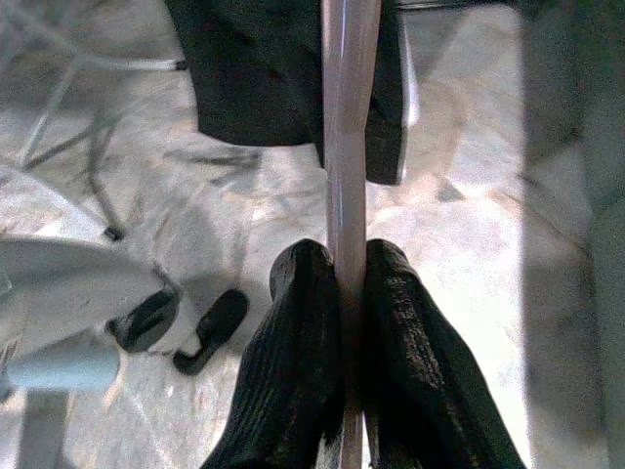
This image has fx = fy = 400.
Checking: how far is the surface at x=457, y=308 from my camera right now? 26.9 in
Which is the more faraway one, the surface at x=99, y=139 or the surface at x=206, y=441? The surface at x=99, y=139
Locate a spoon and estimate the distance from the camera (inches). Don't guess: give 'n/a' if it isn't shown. n/a
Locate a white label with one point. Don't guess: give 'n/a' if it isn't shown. n/a
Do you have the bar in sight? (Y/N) Y
